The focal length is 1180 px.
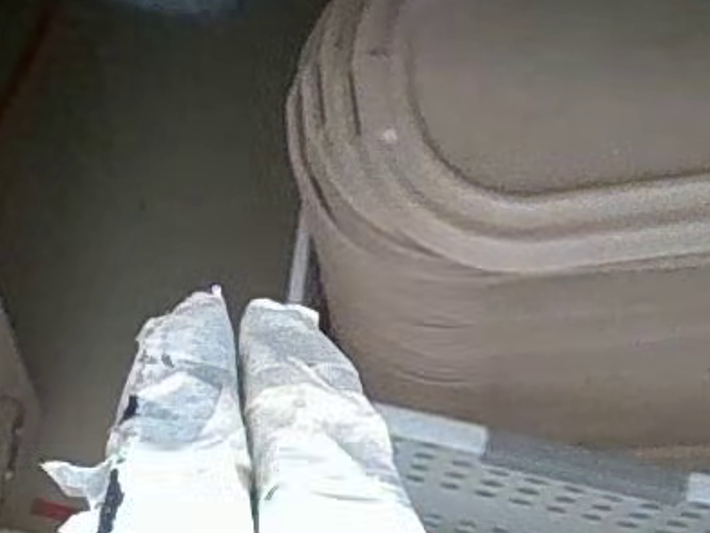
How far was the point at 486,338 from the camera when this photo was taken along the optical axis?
472 millimetres

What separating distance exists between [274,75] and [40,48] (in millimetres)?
166

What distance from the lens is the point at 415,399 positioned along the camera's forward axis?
523 mm

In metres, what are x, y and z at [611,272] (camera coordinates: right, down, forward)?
(0.088, 0.004, 0.442)

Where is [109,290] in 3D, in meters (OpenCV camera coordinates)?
(-0.154, 0.014, 0.727)

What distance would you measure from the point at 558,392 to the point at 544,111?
0.447ft

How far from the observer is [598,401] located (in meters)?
0.513

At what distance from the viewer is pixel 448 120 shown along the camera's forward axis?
42.1 cm

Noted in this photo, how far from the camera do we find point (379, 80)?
1.405 feet

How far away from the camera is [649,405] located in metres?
0.518

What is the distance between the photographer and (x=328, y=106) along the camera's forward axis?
434mm

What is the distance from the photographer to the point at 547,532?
22.85 inches

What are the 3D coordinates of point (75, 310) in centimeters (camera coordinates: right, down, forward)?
(-17.4, 2.7, 71.9)

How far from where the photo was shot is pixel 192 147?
78.7 centimetres

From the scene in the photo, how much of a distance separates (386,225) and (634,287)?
9.5cm
